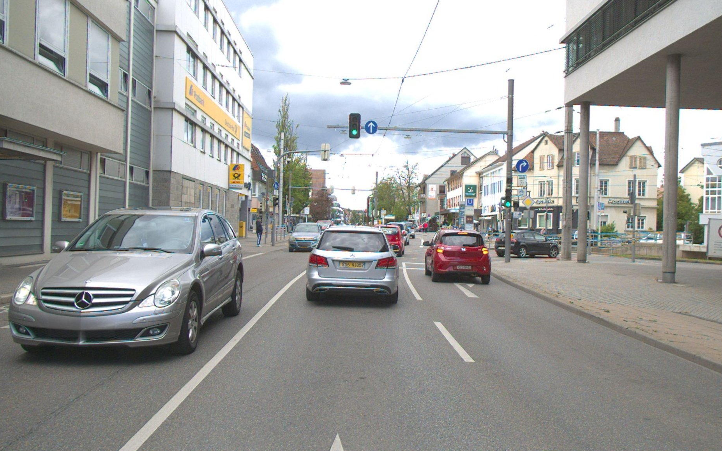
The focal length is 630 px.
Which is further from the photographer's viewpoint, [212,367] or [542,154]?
[542,154]

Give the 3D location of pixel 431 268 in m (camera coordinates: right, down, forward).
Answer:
(2.25, 1.32, 20.03)

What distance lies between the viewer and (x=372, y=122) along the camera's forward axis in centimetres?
2767

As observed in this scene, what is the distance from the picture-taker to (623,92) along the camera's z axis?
25.3 metres

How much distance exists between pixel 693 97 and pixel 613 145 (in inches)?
2018

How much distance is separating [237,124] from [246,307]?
3818 cm

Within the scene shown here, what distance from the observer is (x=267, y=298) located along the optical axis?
494 inches

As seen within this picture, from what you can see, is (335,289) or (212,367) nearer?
(212,367)

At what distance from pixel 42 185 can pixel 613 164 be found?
2617 inches

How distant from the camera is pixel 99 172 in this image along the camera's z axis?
2382 centimetres

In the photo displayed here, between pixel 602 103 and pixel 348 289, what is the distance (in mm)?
20626

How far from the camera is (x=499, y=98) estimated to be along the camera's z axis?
27867 millimetres

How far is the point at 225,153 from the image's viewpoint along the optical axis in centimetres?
4292

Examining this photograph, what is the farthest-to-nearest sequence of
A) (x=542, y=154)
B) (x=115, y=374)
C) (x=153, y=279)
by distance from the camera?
(x=542, y=154) → (x=153, y=279) → (x=115, y=374)

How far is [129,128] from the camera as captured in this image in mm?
26911

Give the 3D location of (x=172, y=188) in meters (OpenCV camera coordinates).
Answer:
(-9.09, -1.72, 30.53)

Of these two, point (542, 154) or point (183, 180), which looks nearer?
point (183, 180)

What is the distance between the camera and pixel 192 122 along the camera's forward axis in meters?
34.1

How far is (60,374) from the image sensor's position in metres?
6.28

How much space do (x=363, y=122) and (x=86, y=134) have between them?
11.6 m

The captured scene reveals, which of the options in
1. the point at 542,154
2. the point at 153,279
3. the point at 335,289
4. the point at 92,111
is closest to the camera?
the point at 153,279

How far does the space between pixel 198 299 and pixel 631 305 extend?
10.1 m

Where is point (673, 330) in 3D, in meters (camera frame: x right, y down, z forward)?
(5.07, 1.62, 10.14)
